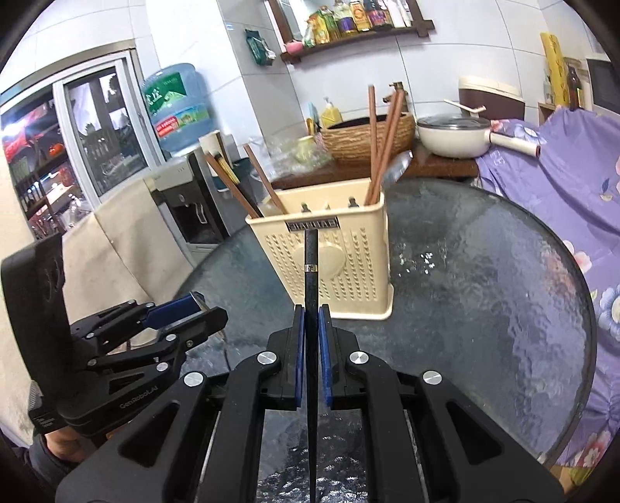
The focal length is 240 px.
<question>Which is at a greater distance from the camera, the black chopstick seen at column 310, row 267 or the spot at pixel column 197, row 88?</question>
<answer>the spot at pixel column 197, row 88</answer>
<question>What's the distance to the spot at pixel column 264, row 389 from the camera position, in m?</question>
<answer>0.068 m</answer>
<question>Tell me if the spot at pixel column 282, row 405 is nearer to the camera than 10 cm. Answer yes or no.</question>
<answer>yes</answer>
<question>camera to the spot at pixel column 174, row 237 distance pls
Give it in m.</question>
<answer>1.081 m</answer>
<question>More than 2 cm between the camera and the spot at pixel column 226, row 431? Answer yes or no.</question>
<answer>yes</answer>
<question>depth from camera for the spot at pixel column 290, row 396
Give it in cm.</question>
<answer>6.4 cm</answer>
